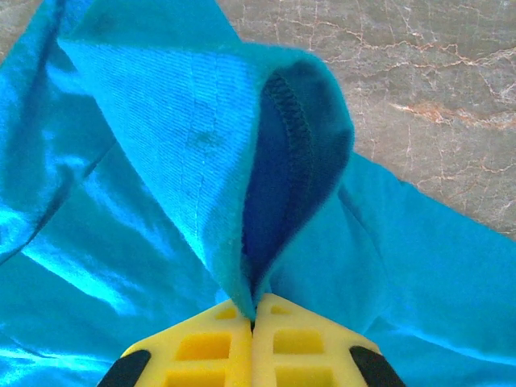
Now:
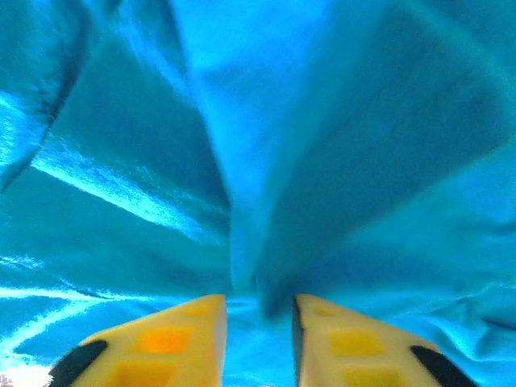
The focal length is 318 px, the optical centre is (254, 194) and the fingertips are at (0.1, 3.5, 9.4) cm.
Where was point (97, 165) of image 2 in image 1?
[61, 253]
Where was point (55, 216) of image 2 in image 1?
[25, 290]
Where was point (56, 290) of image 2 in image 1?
[6, 349]
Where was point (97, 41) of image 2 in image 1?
[75, 188]
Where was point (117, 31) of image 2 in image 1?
[86, 184]
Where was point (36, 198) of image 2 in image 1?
[14, 276]
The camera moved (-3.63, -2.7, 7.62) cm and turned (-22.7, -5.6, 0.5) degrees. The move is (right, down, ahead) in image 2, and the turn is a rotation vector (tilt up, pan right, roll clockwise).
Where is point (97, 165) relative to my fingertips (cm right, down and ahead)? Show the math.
Match in image 1: (61, 253)
Lens distortion: small
Without the rotation = (61, 253) rotated by (22.7, 5.6, -0.5) degrees = (101, 127)
Disparity in y = 127 − 165 = -38 px
Pixels from centre = 127 − 194 = -67 px
Depth = (focal length × move down − pixels from centre × move ahead) ÷ disparity = (318 × (-2.7) − (-67) × 7.62) ÷ (-38) = (-858.6 − (-510.54)) ÷ (-38) = -348.06 ÷ (-38) = 9.2 cm
Right of the camera = (x − centre x) × depth ÷ focal length = (97 − 254) × 9.2 ÷ 318 = -4.5 cm
Down from the camera = (y − centre y) × depth ÷ focal length = (165 − 194) × 9.2 ÷ 318 = -0.8 cm
From the fingertips = (right, down, depth) − fingertips = (-4.5, -0.8, 9.2) − (0.1, 3.5, 9.4) = (-4.6, -4.3, -0.2) cm
Between the fingers? no
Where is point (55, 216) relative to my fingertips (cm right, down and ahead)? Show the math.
Match in image 1: (25, 290)
Lens distortion: small
Without the rotation = (25, 290) rotated by (22.7, 5.6, -0.5) degrees = (77, 161)
Disparity in y = 161 − 216 = -55 px
Pixels from centre = 161 − 194 = -33 px
Depth = (focal length × move down − pixels from centre × move ahead) ÷ disparity = (318 × (-2.7) − (-33) × 7.62) ÷ (-55) = (-858.6 − (-251.46)) ÷ (-55) = -607.14 ÷ (-55) = 11.0 cm
Right of the camera = (x − centre x) × depth ÷ focal length = (55 − 254) × 11.0 ÷ 318 = -6.9 cm
Down from the camera = (y − centre y) × depth ÷ focal length = (216 − 194) × 11.0 ÷ 318 = 0.8 cm
From the fingertips = (right, down, depth) − fingertips = (-6.9, 0.8, 11.0) − (0.1, 3.5, 9.4) = (-7.0, -2.7, 1.6) cm
Between the fingers? no
